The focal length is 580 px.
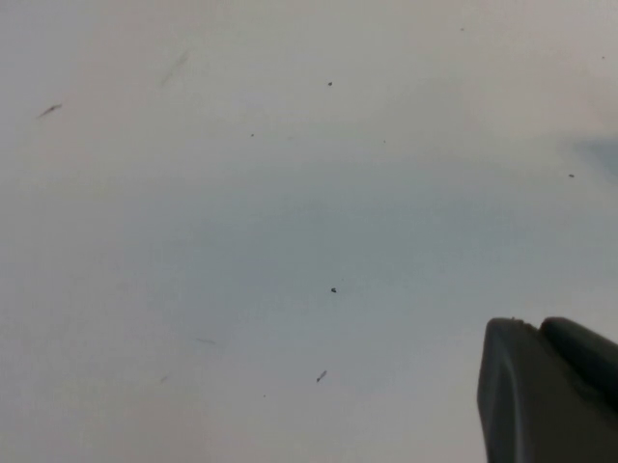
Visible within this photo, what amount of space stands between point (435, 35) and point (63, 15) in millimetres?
290

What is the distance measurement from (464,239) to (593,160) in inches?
4.10

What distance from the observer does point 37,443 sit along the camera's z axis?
0.23m

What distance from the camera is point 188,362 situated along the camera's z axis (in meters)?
0.25

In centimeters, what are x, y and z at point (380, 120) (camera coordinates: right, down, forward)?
(4.7, -7.8, 36.8)

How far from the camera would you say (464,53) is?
1.386 ft

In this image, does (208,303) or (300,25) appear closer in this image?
(208,303)

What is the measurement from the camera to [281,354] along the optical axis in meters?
0.25

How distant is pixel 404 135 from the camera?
0.35 metres

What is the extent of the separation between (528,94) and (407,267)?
176 mm

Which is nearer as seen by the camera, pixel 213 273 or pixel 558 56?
pixel 213 273

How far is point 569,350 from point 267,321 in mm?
180

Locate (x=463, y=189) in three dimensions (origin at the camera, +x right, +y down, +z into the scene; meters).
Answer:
(0.086, -0.030, 0.323)

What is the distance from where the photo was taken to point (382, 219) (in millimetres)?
308

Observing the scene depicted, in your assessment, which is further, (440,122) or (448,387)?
(440,122)

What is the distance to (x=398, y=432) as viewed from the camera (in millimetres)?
227

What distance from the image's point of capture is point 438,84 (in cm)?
39.5

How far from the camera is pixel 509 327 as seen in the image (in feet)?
0.34

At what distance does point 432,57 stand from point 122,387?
1.015ft

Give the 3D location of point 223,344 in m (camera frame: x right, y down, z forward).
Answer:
(-0.036, 0.044, 0.256)

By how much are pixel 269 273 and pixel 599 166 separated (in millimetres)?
199
